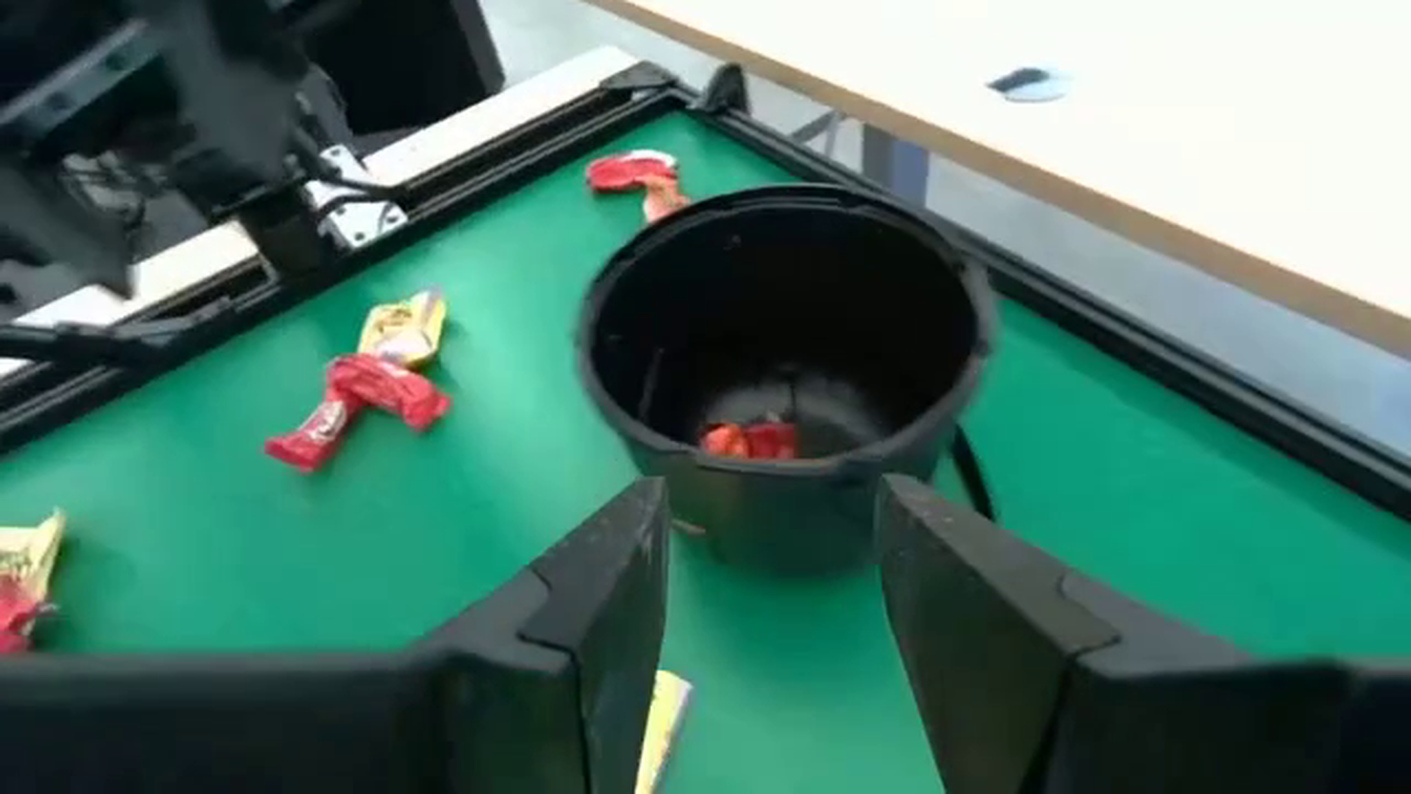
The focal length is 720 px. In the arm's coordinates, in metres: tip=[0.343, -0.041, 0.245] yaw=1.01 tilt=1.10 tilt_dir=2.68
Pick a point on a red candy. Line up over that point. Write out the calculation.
Red candy: at (384, 384)
Where the gripper would land: below the picture
Offset right in the picture ≈ -0.266 m
Offset up in the picture ≈ 0.259 m
Picture right, in the arm's axes = (cos(yaw), sin(yaw)) = (cos(1.01), sin(1.01)) = (0.532, 0.847)
Picture up, in the arm's axes = (-sin(yaw), cos(yaw)) = (-0.847, 0.532)
Move = offset right · picture right + offset up · picture up = -0.266 · (0.532, 0.847) + 0.259 · (-0.847, 0.532) = (-0.361, -0.088) m
Target = tip + move = (0.343, -0.041) + (-0.361, -0.088) = (-0.018, -0.129) m
Length of the move = √((-0.361)² + (-0.088)²) = 0.372 m
Already lined up (within 0.02 m)? 0.372 ≥ 0.02, so no
